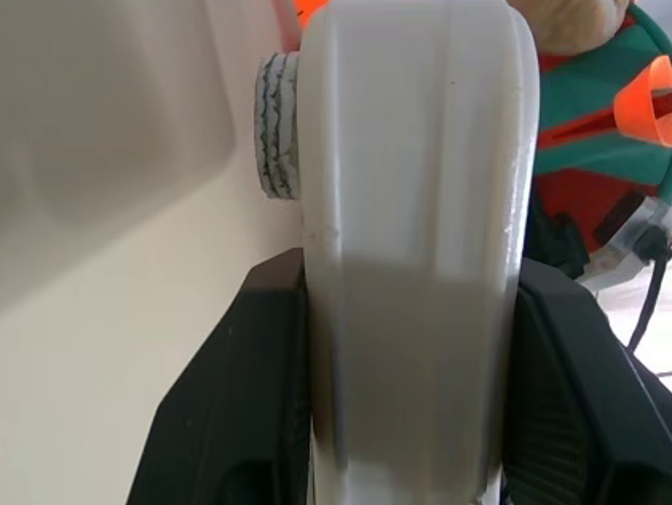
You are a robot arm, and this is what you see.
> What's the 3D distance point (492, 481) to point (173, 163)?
13.8 cm
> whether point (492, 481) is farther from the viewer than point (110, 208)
No
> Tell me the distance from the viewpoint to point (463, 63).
7.3 cm
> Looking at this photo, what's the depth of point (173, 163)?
19.0 cm
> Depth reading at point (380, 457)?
8.5 cm
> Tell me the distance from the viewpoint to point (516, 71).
7.2 cm
